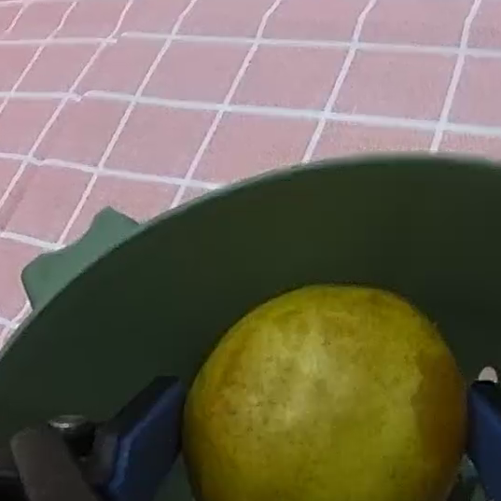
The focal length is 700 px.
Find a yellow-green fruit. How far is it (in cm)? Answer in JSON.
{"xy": [327, 409], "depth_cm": 11.2}
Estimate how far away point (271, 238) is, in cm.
16.2
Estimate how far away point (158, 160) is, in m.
0.29
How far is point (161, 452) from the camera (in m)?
0.12
